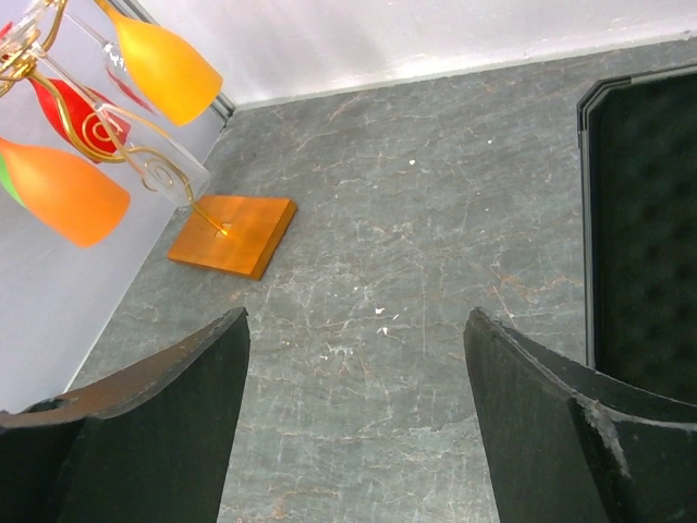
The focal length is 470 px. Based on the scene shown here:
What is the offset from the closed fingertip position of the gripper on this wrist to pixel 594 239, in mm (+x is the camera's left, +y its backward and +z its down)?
(-144, -126, -31)

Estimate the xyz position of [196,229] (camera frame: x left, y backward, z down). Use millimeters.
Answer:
(234, -735, -50)

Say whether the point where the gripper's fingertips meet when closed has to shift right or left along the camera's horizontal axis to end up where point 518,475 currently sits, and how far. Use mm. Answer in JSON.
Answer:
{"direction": "right", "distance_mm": 33}

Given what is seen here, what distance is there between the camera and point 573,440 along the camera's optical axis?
7.2cm

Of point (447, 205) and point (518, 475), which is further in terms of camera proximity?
point (447, 205)

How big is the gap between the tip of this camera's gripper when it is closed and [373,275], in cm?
37.6

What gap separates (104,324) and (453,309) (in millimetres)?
611

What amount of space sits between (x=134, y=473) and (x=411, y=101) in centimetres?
64.2

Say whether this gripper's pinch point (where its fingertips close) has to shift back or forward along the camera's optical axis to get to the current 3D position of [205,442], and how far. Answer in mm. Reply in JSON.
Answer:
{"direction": "back", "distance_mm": 44}

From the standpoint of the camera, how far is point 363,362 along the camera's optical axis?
1.549 feet

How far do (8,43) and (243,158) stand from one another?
429mm

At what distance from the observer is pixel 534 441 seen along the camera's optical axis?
0.088 m

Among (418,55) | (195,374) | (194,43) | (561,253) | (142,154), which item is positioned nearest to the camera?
(195,374)

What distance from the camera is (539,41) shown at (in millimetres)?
565

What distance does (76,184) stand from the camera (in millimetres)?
485

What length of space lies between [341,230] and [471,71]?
0.274 metres

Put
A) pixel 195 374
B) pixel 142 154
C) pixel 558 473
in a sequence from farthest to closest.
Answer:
pixel 142 154
pixel 195 374
pixel 558 473

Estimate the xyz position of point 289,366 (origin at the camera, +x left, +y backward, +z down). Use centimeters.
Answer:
(6.5, -52.0, 11.6)

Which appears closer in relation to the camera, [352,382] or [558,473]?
[558,473]

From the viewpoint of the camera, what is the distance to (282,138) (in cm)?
78.0

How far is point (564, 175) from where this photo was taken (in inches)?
18.09

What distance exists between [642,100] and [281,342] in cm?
41.9

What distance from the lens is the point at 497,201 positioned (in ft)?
1.599

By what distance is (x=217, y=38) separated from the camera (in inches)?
32.16

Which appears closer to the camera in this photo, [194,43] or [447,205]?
[447,205]

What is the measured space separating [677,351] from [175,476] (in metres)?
0.293

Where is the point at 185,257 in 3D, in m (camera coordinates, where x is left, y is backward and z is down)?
(0.243, -0.711, -0.006)
